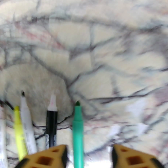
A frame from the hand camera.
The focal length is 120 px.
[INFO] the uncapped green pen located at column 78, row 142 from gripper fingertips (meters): 0.057
